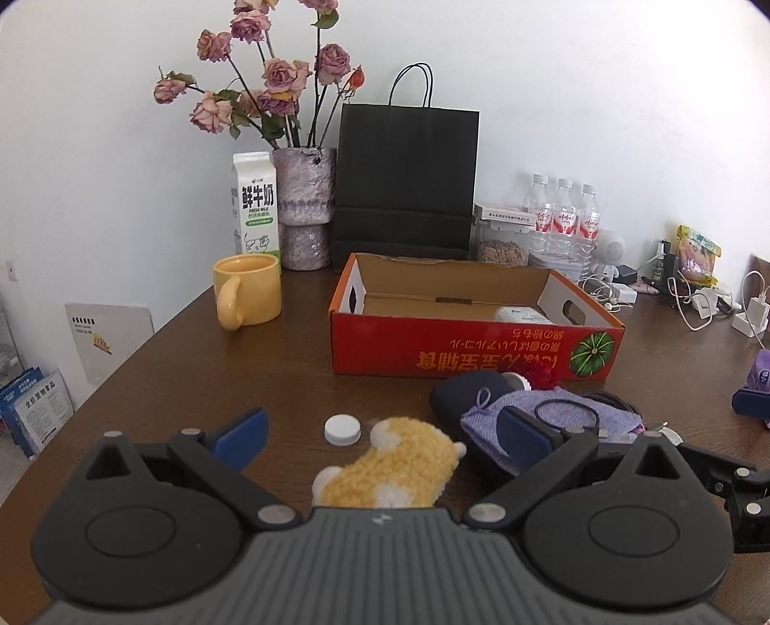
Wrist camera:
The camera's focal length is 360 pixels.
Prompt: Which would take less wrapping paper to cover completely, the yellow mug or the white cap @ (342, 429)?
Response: The white cap.

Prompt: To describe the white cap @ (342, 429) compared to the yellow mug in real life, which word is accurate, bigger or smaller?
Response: Smaller.

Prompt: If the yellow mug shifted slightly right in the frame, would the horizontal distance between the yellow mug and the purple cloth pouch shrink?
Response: Yes.

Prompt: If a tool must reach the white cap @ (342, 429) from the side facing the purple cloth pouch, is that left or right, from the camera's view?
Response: Right.

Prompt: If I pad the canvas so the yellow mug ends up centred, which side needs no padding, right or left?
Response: Right.

